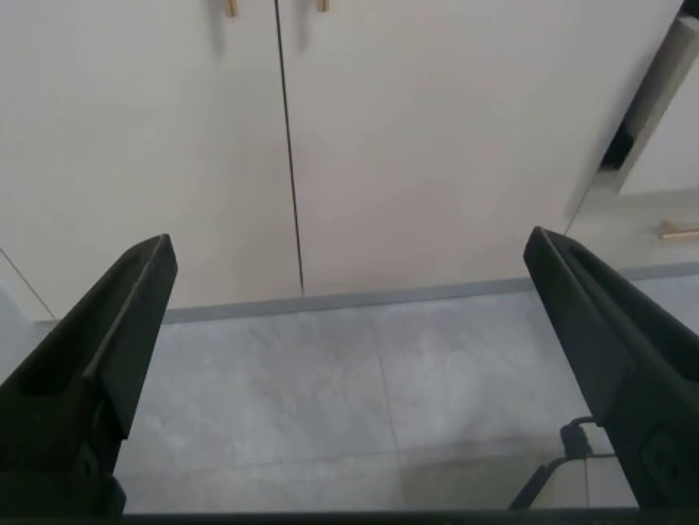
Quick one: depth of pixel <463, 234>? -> 0.728 m
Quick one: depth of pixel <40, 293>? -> 0.688 m
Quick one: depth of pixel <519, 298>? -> 0.950 m
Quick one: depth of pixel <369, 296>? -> 0.910 m
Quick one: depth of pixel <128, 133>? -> 0.515 m
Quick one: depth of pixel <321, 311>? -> 0.925 m
